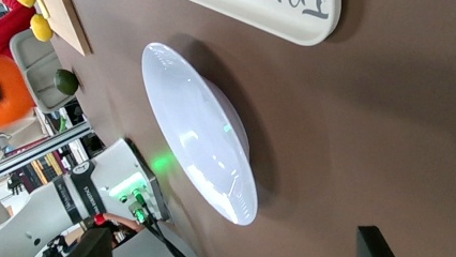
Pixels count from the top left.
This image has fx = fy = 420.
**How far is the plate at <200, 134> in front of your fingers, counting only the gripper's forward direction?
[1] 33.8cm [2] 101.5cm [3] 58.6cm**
1

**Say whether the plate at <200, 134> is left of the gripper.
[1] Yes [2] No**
1

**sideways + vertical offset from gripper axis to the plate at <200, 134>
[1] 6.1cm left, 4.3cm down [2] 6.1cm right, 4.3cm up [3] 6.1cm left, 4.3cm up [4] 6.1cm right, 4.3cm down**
1

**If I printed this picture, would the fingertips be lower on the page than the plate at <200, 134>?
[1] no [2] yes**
2

